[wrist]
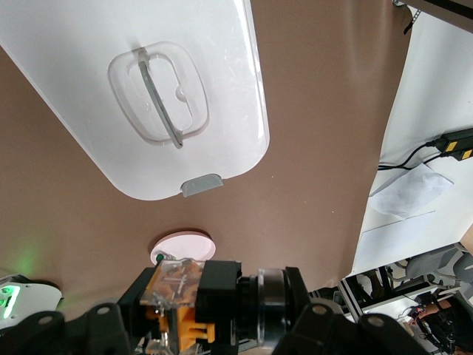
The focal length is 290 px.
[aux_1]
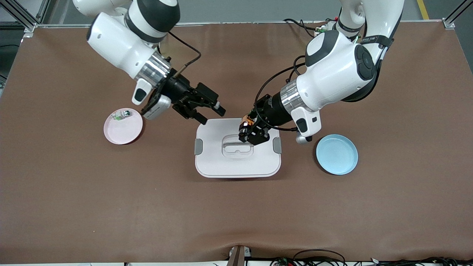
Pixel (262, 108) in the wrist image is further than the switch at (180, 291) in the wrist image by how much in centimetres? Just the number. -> 25.3
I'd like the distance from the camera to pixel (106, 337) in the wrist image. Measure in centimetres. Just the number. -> 8.9
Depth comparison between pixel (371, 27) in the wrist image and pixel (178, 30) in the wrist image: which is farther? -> pixel (371, 27) in the wrist image
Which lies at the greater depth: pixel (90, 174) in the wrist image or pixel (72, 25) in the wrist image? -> pixel (90, 174) in the wrist image
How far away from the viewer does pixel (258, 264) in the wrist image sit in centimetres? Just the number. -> 98.6
